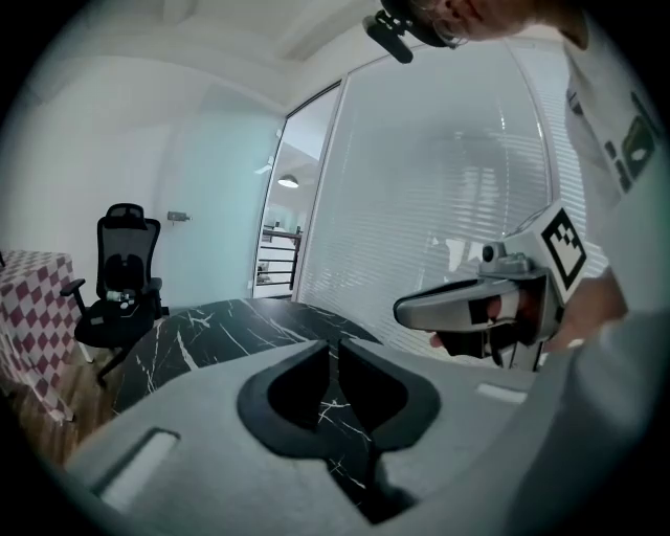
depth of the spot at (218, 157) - 1.10 m
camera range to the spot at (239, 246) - 1.53 m
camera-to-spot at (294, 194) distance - 2.43 m
